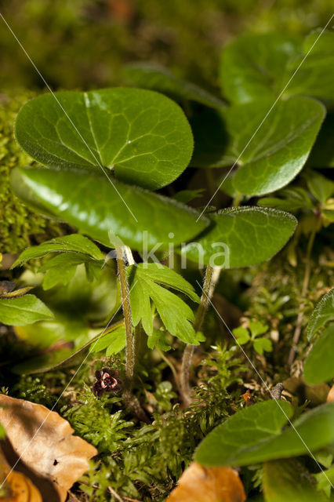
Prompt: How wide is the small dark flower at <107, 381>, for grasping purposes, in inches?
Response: About 0.4 inches

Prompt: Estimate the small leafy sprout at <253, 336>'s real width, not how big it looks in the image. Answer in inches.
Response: About 0.4 inches

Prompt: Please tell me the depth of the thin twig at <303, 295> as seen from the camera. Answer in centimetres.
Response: About 28.8 centimetres

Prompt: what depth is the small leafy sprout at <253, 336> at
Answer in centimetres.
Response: About 26.9 centimetres

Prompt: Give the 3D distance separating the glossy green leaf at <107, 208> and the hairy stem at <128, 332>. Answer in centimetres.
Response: About 5.1 centimetres

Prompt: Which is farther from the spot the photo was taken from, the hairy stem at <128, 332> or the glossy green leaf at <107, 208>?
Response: The hairy stem

